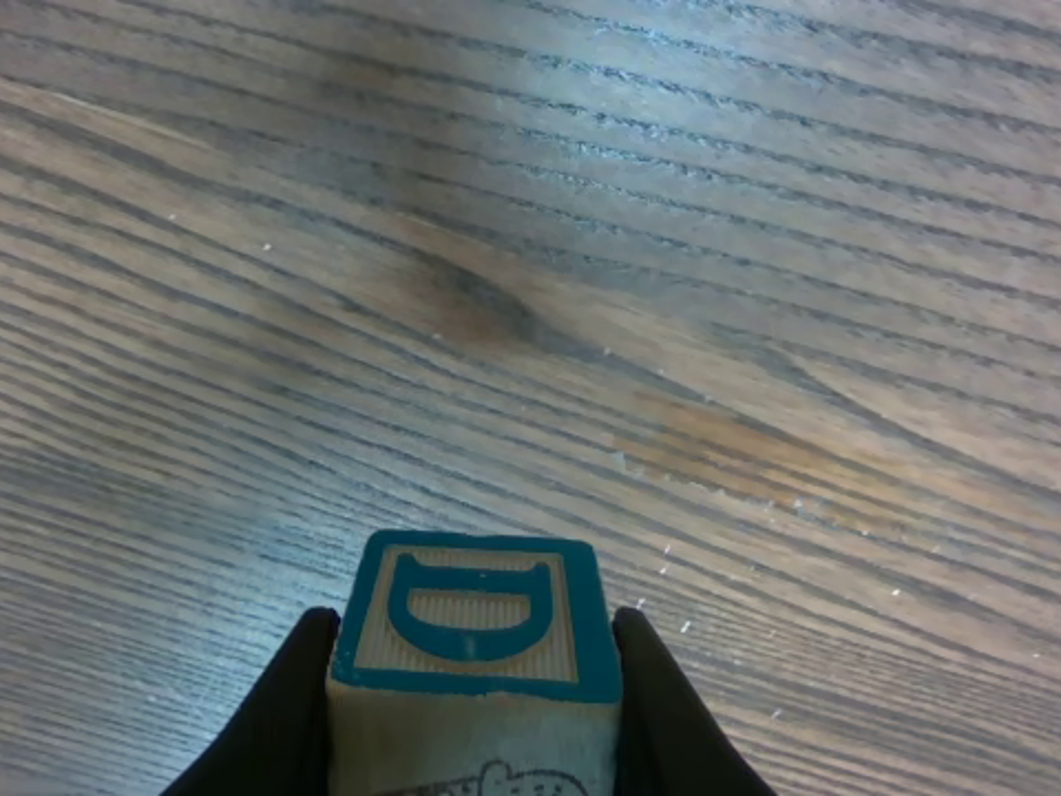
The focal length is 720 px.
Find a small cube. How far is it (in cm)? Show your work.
Pixel: (474, 671)
Edges: (330, 663), (617, 663)
Span in the image = 617 - 330 = 287 px
Physical span ≈ 3.1 cm
Depth = focal length * physical span / span in the image = 720 * 3.1 / 287 = 7.8 cm
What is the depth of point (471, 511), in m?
0.159
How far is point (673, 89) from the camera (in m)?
0.133
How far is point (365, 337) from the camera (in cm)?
14.7
